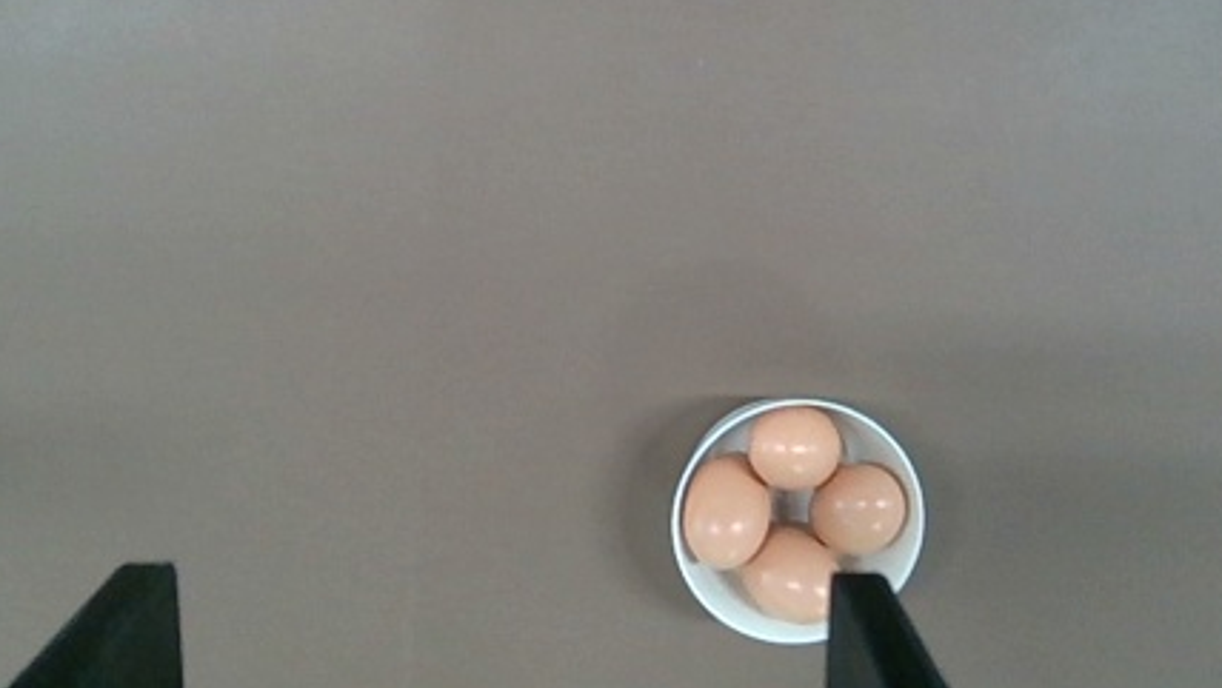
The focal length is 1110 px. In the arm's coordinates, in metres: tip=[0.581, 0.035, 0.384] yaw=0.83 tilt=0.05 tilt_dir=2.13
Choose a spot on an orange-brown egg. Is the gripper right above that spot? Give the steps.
Orange-brown egg: pixel (729, 503)
Going straight down, the gripper lands at: (546, 263)
Gap right in the picture ≈ 0.084 m
Gap up in the picture ≈ -0.108 m
Picture right, in the arm's axes = (cos(yaw), sin(yaw)) = (cos(0.83), sin(0.83)) = (0.675, 0.738)
Picture up, in the arm's axes = (-sin(yaw), cos(yaw)) = (-0.738, 0.675)
Move = gap right · picture right + gap up · picture up = 0.084 · (0.675, 0.738) + (-0.108) · (-0.738, 0.675) = (0.136, -0.011) m
Goal = tip + move = (0.581, 0.035) + (0.136, -0.011) = (0.717, 0.024) m
Distance to move = √(0.136² + (-0.011)²) = 0.136 m
Lined up (within 0.02 m)? 0.136 ≥ 0.02, so no
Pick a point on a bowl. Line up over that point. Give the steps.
Bowl: pixel (869, 443)
Going straight down, the gripper lands at: (546, 263)
Gap right in the picture ≈ 0.154 m
Gap up in the picture ≈ -0.087 m
Picture right, in the arm's axes = (cos(yaw), sin(yaw)) = (cos(0.83), sin(0.83)) = (0.675, 0.738)
Picture up, in the arm's axes = (-sin(yaw), cos(yaw)) = (-0.738, 0.675)
Move = gap right · picture right + gap up · picture up = 0.154 · (0.675, 0.738) + (-0.087) · (-0.738, 0.675) = (0.168, 0.055) m
Goal = tip + move = (0.581, 0.035) + (0.168, 0.055) = (0.749, 0.090) m
Distance to move = √(0.168² + 0.055²) = 0.177 m
Lined up before moving (within 0.02 m)? 0.177 ≥ 0.02, so no
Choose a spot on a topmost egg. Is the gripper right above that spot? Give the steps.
Topmost egg: pixel (792, 438)
Going straight down, the gripper lands at: (546, 263)
Gap right in the picture ≈ 0.113 m
Gap up in the picture ≈ -0.078 m
Picture right, in the arm's axes = (cos(yaw), sin(yaw)) = (cos(0.83), sin(0.83)) = (0.675, 0.738)
Picture up, in the arm's axes = (-sin(yaw), cos(yaw)) = (-0.738, 0.675)
Move = gap right · picture right + gap up · picture up = 0.113 · (0.675, 0.738) + (-0.078) · (-0.738, 0.675) = (0.134, 0.031) m
Goal = tip + move = (0.581, 0.035) + (0.134, 0.031) = (0.715, 0.066) m
Distance to move = √(0.134² + 0.031²) = 0.138 m
Lined up (within 0.02 m)? 0.138 ≥ 0.02, so no
